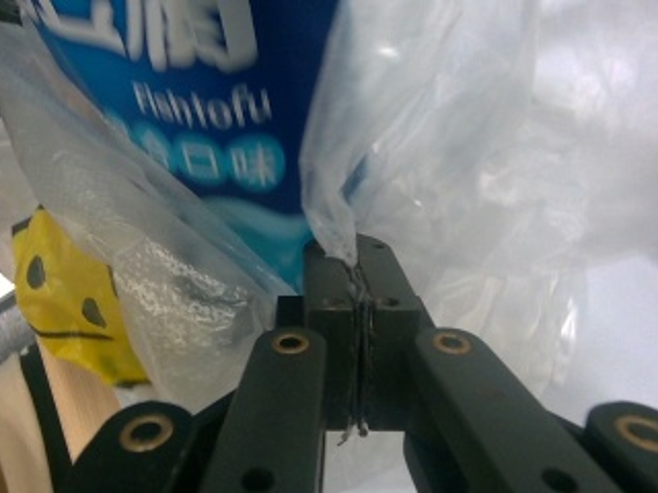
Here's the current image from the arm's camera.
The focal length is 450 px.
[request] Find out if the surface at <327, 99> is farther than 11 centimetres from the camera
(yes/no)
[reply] no
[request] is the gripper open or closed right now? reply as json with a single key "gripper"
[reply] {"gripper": "closed"}
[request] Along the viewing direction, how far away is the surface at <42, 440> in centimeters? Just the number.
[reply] 28.7
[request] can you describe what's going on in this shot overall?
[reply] a black two-jaw gripper reaches in from the bottom of the view, right up against some crinkly see-through plastic. a blue label with white lettering sits at the top left, and there's a bit of yellow with a simple face on it at the left edge. the right side is mostly clear plastic over a pale background.
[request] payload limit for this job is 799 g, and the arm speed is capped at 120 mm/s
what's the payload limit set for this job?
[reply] 799 g
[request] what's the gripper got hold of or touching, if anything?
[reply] clear plastic packaging
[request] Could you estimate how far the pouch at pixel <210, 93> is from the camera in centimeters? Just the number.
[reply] 9.6
